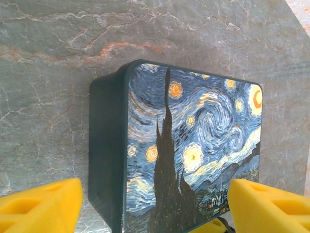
- please estimate depth for the blue swirl-painted box at (194, 145)
a) 14.9cm
b) 8.6cm
- a
- I need to center on the blue swirl-painted box at (194, 145). Shift left or right?
a) left
b) right
- b
